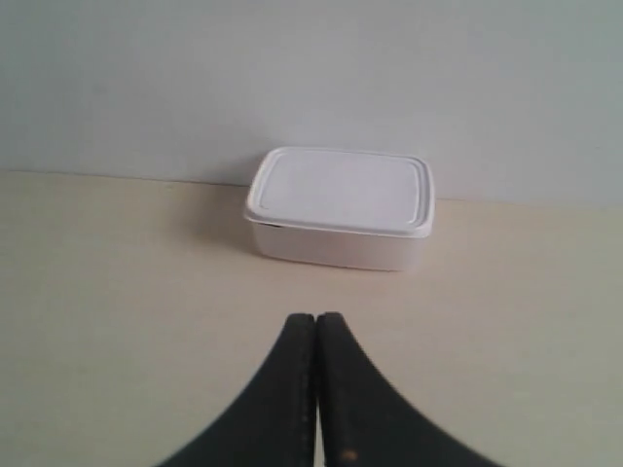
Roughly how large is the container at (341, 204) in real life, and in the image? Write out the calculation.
Physical span ≈ 19.4 cm
Edge pixels: (246, 199), (433, 217)
Span in pixels = √((433 − 246)² + (217 − 199)²) = 188 px
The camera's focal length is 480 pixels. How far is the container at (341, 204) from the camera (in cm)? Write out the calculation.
Distance from the camera = focal length × physical span / span in pixels = 480 × 19.4 / 188 = 49.5 cm
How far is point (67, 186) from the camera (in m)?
0.664
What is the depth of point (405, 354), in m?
0.428
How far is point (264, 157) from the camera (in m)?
0.591
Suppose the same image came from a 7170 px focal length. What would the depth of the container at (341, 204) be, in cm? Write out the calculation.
Distance from the camera = focal length × physical span / span in pixels = 7170 × 19.4 / 188 = 739.9 cm
